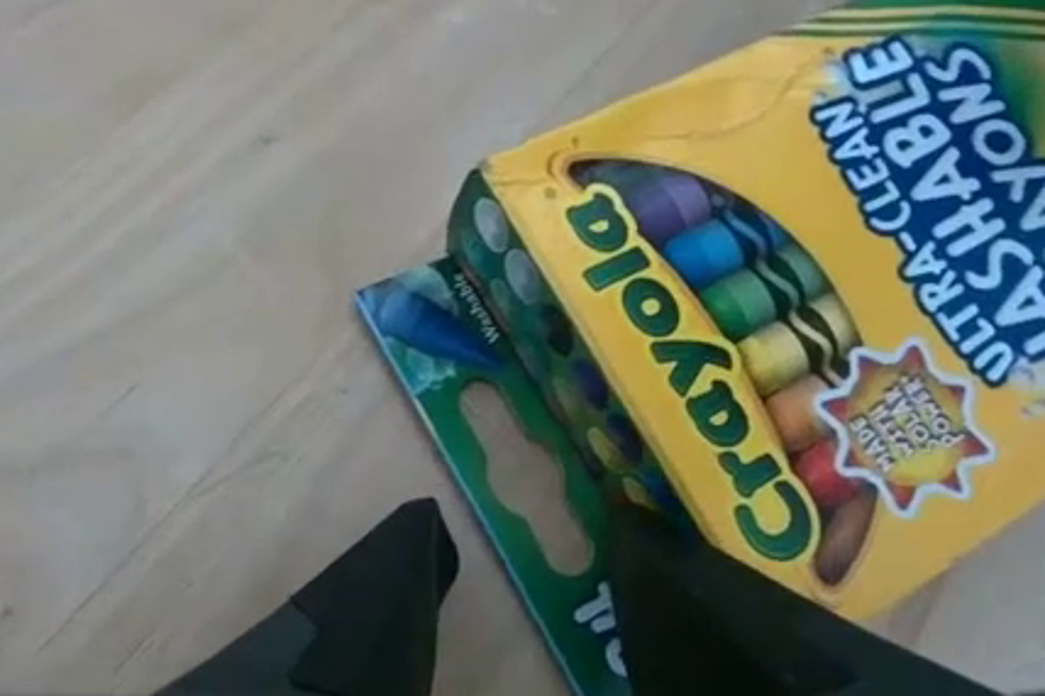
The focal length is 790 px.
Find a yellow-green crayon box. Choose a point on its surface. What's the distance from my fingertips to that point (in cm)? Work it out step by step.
Where the fingertips would meet: pixel (526, 541), depth ~ 11.0 cm
Yellow-green crayon box: pixel (846, 269), depth ~ 10.2 cm
Forward = object depth - fingertip depth = 10.2 - 11.0 = -0.8 cm
Right of the fingertips ~ 4.1 cm
Down from the fingertips ~ -3.6 cm
Total distance = sqrt(forward**2 + right**2 + down**2) = sqrt((-0.8)**2 + 4.1**2 + (-3.6)**2) = 5.5 cm
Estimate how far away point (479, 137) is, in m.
0.126
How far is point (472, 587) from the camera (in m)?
0.107
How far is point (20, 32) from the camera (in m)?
0.117
